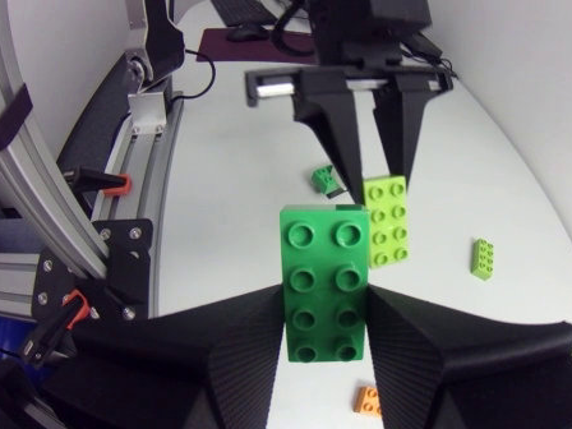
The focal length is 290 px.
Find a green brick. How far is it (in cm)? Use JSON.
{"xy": [327, 284], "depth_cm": 10.1}
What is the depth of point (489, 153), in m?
0.655
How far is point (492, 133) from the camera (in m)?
0.736
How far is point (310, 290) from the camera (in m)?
0.098
